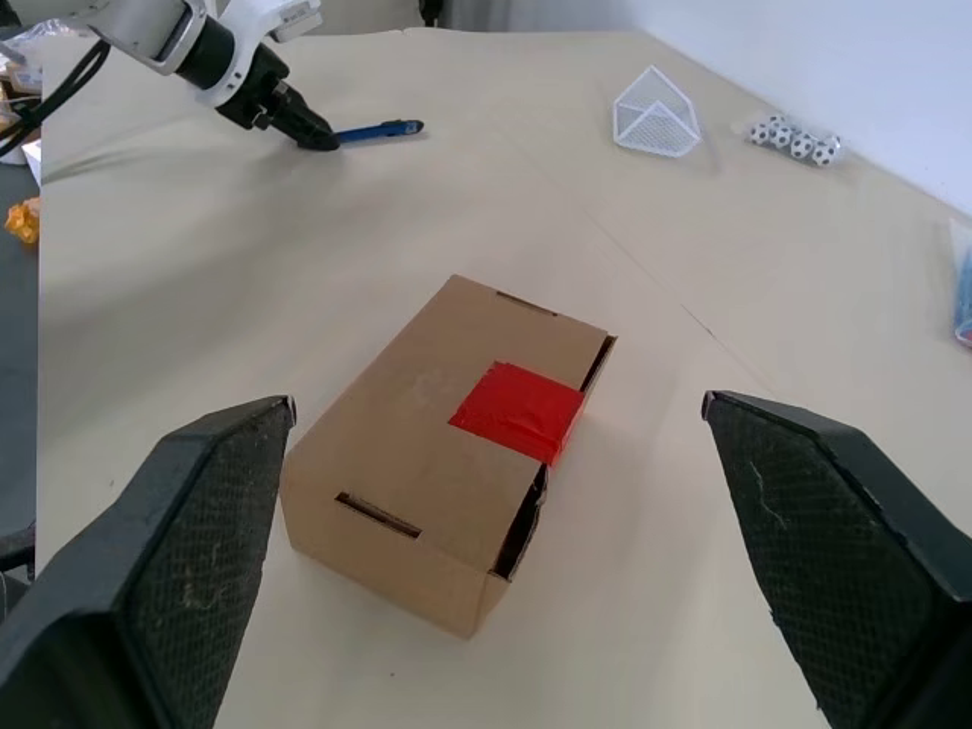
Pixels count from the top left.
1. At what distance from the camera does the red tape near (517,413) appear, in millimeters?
247 millimeters.
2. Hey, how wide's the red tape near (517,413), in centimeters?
It's about 4.4 centimeters across.
